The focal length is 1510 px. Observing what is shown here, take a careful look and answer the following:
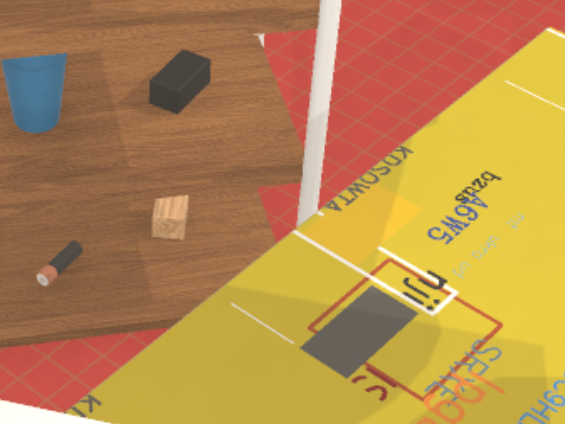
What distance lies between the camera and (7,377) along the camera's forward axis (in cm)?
160.2

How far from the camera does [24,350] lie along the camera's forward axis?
1633 mm

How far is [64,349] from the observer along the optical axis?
5.378 ft

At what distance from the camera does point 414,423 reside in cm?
71.2

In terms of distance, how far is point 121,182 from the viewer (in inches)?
60.42
